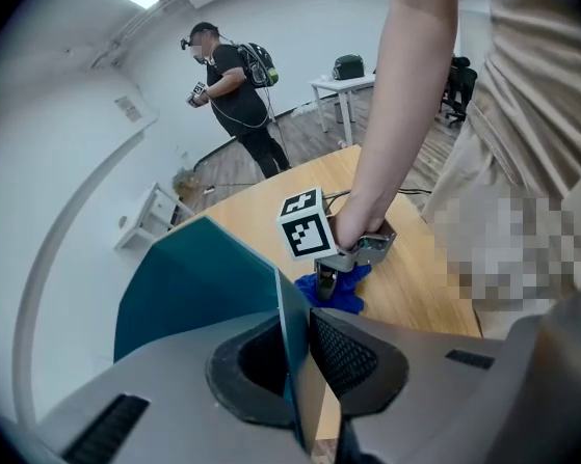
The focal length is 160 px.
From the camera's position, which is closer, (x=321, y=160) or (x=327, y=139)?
(x=321, y=160)

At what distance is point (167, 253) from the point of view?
6.35 inches

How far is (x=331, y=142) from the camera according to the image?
81.23 inches

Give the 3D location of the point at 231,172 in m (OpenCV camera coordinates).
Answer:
(-1.044, -1.034, 2.601)

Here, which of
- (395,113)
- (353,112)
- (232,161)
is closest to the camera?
(395,113)

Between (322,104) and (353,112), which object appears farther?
(322,104)

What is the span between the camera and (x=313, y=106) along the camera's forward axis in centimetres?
305.6

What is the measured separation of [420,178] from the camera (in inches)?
49.03

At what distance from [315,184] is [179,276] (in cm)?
49.3

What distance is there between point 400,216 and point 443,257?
0.156 meters

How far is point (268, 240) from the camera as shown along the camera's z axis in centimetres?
48.9

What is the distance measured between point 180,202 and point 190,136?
6.984 ft

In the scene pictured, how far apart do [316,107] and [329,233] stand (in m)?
4.066

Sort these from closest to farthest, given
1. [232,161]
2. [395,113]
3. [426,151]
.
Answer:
[395,113]
[426,151]
[232,161]

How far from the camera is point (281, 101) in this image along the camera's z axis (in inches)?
118.99

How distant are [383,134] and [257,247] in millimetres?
434

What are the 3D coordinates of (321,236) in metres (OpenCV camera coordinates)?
(0.039, 0.005, 0.193)

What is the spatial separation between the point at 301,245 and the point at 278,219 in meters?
0.046

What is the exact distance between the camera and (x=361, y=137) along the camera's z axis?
188.5cm

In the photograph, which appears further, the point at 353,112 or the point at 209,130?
the point at 209,130

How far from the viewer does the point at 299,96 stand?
301.0 centimetres

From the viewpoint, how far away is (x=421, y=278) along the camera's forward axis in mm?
281

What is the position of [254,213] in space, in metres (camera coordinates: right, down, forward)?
(-0.135, -0.069, 0.577)
